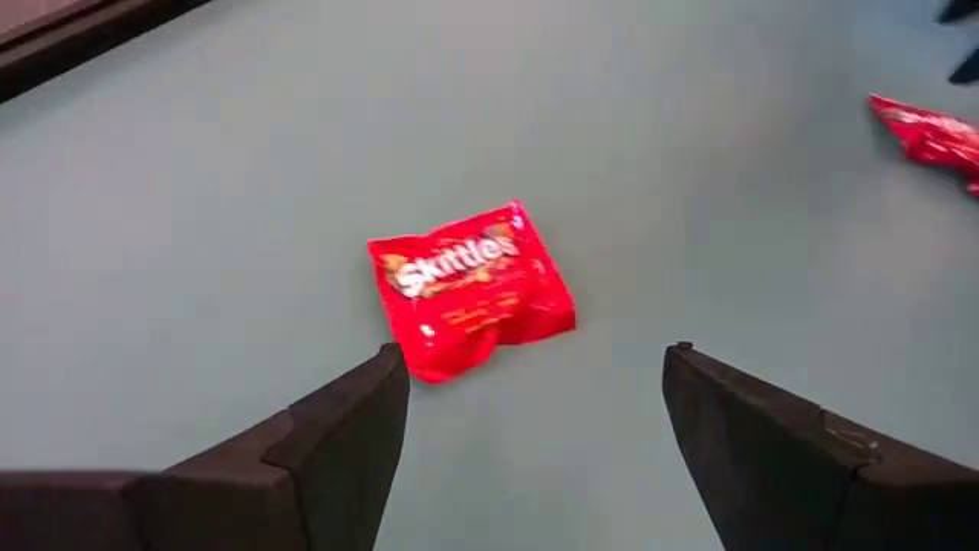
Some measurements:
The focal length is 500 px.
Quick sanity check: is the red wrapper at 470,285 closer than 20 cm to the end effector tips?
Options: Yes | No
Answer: Yes
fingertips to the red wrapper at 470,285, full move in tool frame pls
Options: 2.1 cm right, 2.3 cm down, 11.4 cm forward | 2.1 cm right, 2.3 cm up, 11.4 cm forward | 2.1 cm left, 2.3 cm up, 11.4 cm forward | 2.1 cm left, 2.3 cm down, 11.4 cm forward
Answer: 2.1 cm left, 2.3 cm down, 11.4 cm forward
